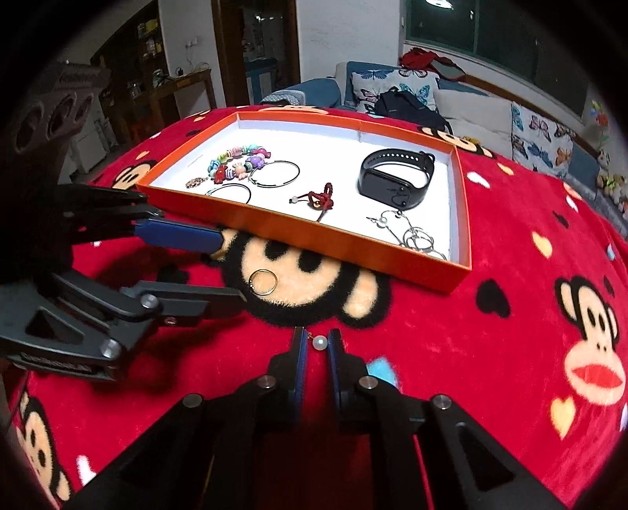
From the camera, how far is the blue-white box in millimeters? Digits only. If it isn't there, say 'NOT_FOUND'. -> NOT_FOUND
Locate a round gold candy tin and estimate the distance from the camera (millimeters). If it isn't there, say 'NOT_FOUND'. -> NOT_FOUND
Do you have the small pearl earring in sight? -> yes
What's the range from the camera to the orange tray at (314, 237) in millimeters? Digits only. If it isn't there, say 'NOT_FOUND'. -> 147
